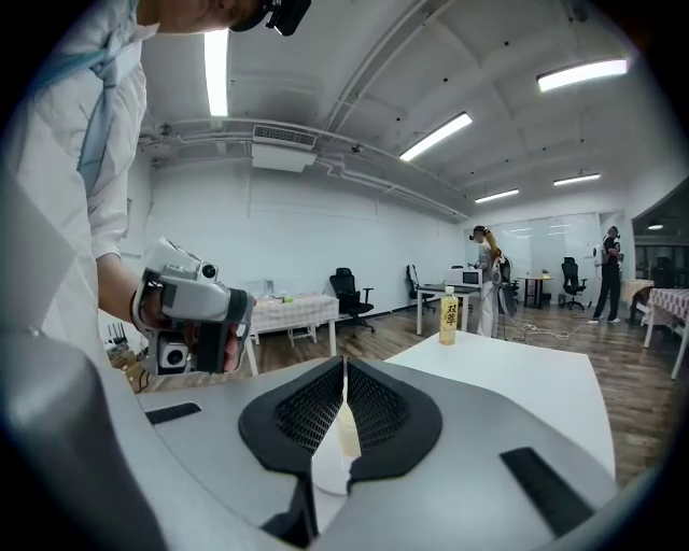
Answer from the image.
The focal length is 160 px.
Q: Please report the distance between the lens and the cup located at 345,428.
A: 23 cm
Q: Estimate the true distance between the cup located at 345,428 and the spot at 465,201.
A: 668 cm
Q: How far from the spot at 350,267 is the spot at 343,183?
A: 170 cm
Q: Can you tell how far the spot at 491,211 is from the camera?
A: 385 cm
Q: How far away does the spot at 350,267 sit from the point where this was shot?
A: 308 cm
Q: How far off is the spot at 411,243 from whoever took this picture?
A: 384 cm
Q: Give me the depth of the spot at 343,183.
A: 298 cm
